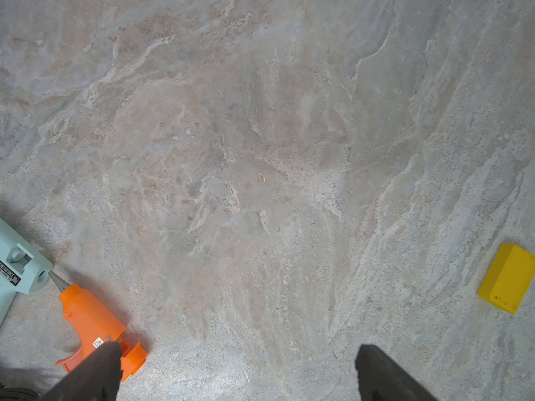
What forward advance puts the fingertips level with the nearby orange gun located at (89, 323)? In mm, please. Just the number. 114
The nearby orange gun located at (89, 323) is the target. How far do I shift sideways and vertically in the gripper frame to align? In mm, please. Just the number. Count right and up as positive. -147, -117
